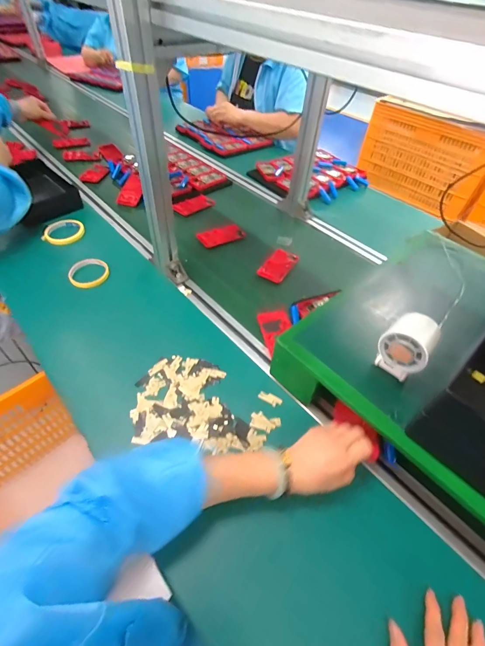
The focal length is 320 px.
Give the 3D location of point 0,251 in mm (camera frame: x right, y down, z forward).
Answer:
(-628, -185, 840)

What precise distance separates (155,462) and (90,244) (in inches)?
24.81

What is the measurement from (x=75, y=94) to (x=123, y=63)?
1791mm

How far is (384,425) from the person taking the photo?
0.44 meters

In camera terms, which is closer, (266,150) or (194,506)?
(194,506)

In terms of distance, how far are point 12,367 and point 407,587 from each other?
5.098 ft

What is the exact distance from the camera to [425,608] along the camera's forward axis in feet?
1.25

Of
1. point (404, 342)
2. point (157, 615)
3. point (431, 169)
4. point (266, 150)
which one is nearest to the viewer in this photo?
point (157, 615)

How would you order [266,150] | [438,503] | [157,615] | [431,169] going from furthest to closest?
[431,169] → [266,150] → [438,503] → [157,615]

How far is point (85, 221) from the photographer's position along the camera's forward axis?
2.777ft

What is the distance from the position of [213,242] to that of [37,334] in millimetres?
472

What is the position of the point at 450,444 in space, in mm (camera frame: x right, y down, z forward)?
(314, 184, 490)

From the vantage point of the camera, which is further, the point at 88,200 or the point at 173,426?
the point at 88,200

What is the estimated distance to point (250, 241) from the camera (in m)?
0.85

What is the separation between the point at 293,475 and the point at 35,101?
135.2cm

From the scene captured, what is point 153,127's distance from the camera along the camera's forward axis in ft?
1.70

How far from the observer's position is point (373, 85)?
0.32 meters

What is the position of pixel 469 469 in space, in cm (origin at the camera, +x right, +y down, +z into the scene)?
(33.3, 21.5, 47.5)

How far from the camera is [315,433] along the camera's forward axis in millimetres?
445

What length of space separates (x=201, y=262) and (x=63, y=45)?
1.98 metres

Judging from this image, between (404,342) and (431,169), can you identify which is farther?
(431,169)

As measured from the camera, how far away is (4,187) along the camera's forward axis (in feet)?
2.31

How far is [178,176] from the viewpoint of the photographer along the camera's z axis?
100.3cm
